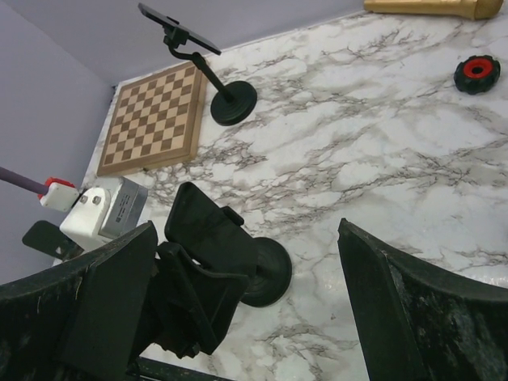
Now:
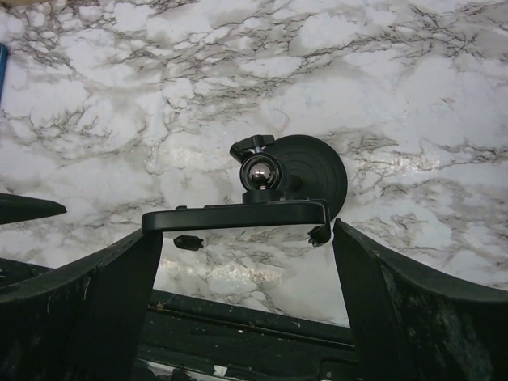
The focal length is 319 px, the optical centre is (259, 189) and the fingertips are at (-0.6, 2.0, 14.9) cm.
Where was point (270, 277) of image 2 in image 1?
[326, 369]
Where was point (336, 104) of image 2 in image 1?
[369, 224]
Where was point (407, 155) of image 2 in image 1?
[431, 260]
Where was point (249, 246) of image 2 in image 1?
[308, 339]
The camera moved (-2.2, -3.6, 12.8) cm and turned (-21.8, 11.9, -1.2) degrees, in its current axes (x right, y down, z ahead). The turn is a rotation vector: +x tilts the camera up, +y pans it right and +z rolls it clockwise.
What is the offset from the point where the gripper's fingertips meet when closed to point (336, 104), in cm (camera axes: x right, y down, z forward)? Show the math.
Same point in image 1: (369, 224)
Lens distortion: small
With the camera's turn undone = (369, 224) rotated by (21.8, -11.9, 1.2) degrees = (301, 103)
Parallax in x = 301 - 336 = -35 px
Pixels from centre = 301 - 259 = 42 px
Depth = (focal length · move right - pixels from centre · move ahead) / parallax = (319 · (-2.2) - 42 · 12.8) / (-35) = (-701.8 - 537.6) / (-35) = -1239.4 / (-35) = 35.4 cm
Right of the camera = (x - centre x) · depth / focal length = (336 - 259) · 35.4 / 319 = 8.5 cm
Down from the camera = (y - centre y) · depth / focal length = (104 - 189) · 35.4 / 319 = -9.4 cm
From the fingertips = (right, down, depth) - fingertips = (8.5, -9.4, 35.4) - (-0.6, 2.0, 14.9) = (9.1, -11.4, 20.5) cm
Is that point where the fingertips would close? no
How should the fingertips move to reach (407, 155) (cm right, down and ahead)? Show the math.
Same point in image 1: (431, 260)
Lens distortion: small
With the camera's turn undone = (431, 260) rotated by (21.8, -11.9, 1.2) degrees = (351, 138)
Parallax in x = 351 - 407 = -56 px
Pixels from centre = 351 - 259 = 92 px
Depth = (focal length · move right - pixels from centre · move ahead) / parallax = (319 · (-2.2) - 92 · 12.8) / (-56) = (-701.8 - 1177.6) / (-56) = -1879.4 / (-56) = 33.6 cm
Right of the camera = (x - centre x) · depth / focal length = (407 - 259) · 33.6 / 319 = 15.6 cm
Down from the camera = (y - centre y) · depth / focal length = (155 - 189) · 33.6 / 319 = -3.6 cm
From the fingertips = (right, down, depth) - fingertips = (15.6, -3.6, 33.6) - (-0.6, 2.0, 14.9) = (16.2, -5.6, 18.7) cm
Is that point where the fingertips would close? no
